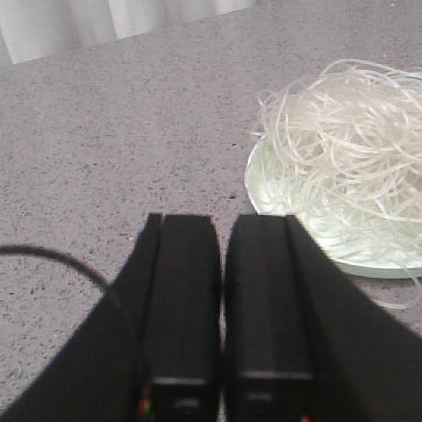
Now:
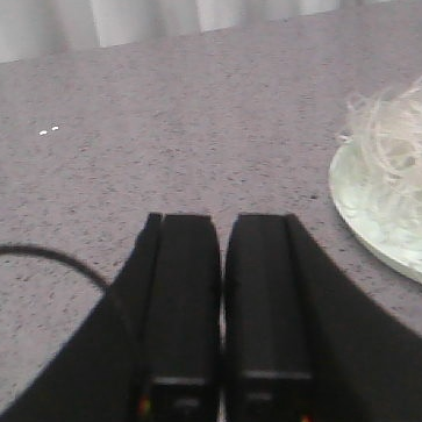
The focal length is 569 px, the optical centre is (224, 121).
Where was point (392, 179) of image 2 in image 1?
[303, 170]
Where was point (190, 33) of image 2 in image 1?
[106, 41]
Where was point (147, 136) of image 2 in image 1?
[63, 152]
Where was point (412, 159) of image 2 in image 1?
[320, 148]
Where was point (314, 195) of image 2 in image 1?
[233, 195]
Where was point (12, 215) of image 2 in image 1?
out of view
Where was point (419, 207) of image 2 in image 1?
[328, 194]
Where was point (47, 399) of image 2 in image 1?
on the gripper
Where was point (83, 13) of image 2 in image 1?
out of view
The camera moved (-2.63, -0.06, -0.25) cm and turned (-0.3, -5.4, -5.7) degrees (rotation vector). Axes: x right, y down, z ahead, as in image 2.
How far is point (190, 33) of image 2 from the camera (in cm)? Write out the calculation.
In image 1: (106, 41)
Lens distortion: small
Without the rotation = (106, 41) rotated by (0.3, 5.4, 5.7) degrees = (169, 31)
Disparity in x = 169 - 190 = -21 px
Pixels from centre = 169 - 224 = -55 px
Depth = (focal length × move right - pixels from centre × move ahead) / disparity = (569 × (-2.63) - (-55) × (-0.25)) / (-21) = (-1496.47 - 13.75) / (-21) = -1510.22 / (-21) = 71.9 cm
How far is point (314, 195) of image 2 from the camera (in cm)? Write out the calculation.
In image 1: (233, 195)
Lens distortion: small
Without the rotation = (233, 195) rotated by (0.3, 5.4, 5.7) degrees = (279, 196)
Disparity in x = 279 - 314 = -35 px
Pixels from centre = 279 - 224 = 55 px
Depth = (focal length × move right - pixels from centre × move ahead) / disparity = (569 × (-2.63) - 55 × (-0.25)) / (-35) = (-1496.47 - (-13.75)) / (-35) = -1482.72 / (-35) = 42.4 cm
